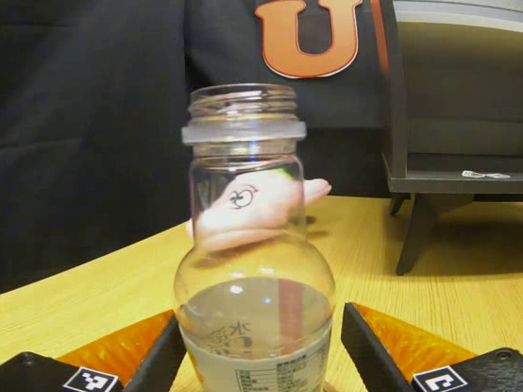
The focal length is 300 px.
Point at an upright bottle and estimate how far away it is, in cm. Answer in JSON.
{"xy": [255, 289], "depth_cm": 9.5}
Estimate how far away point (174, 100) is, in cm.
80.3
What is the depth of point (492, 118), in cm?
42.5
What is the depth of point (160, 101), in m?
0.775
